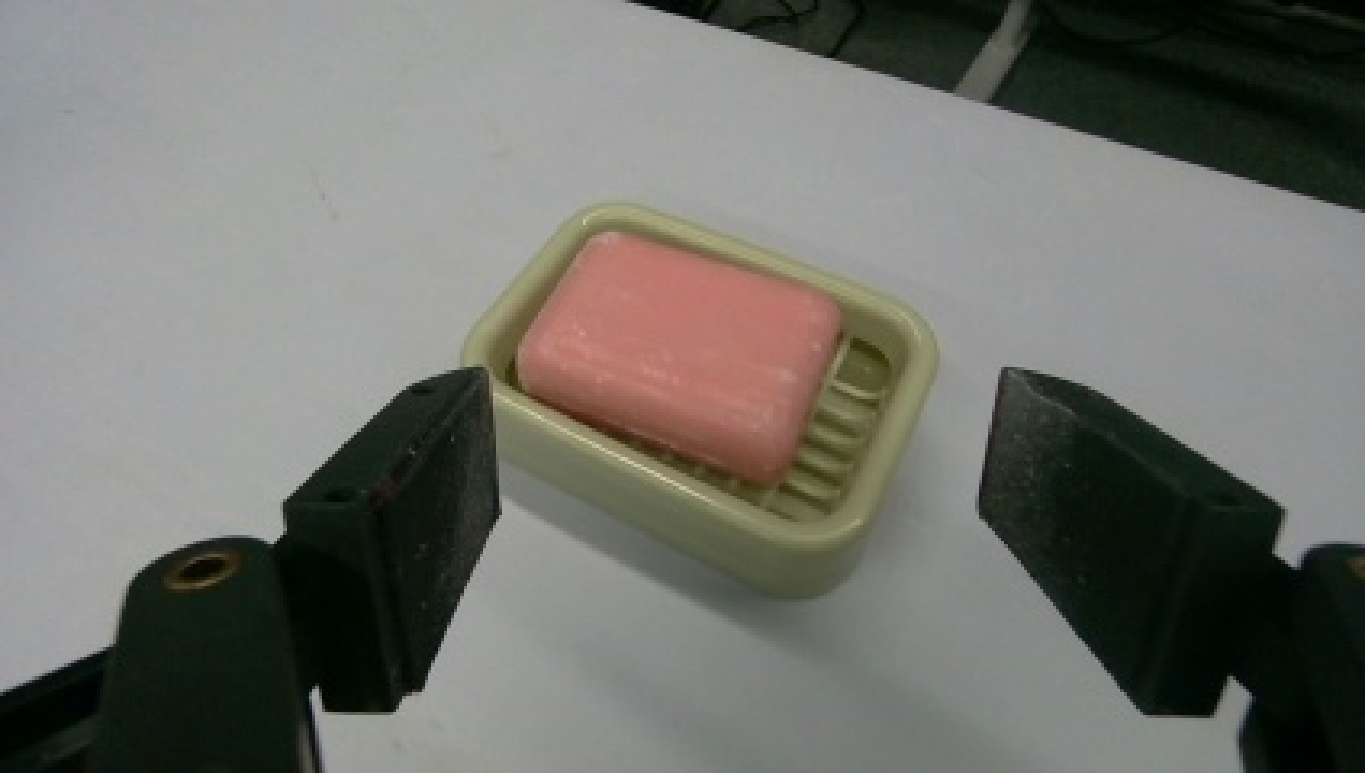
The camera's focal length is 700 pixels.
viewer distance to the soap dish at (780, 533): 16.7 centimeters
width of the soap dish at (780, 533): 12.0 centimeters
